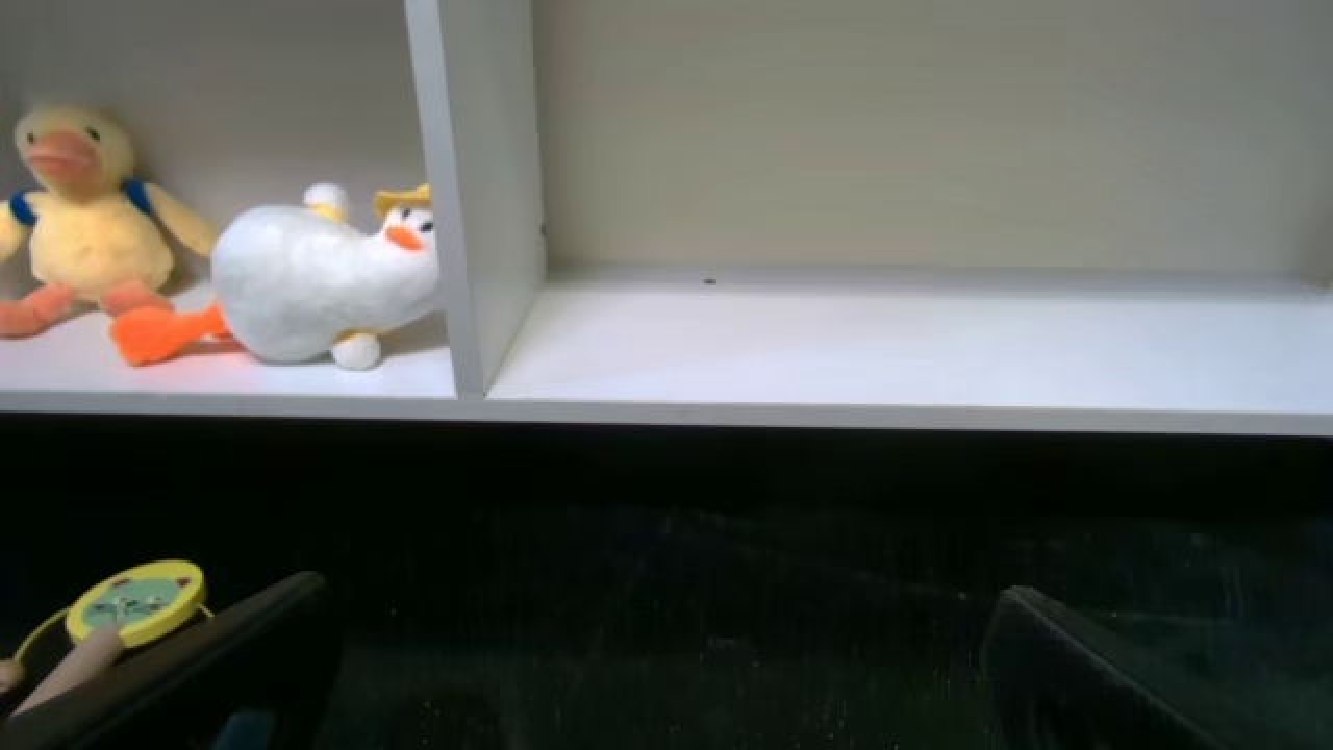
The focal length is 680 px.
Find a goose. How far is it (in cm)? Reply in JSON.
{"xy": [313, 282], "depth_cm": 31.7}
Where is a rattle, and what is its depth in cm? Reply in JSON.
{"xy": [130, 605], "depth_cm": 29.7}
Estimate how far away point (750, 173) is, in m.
0.446
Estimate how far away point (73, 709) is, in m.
0.064
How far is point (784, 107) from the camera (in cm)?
42.7
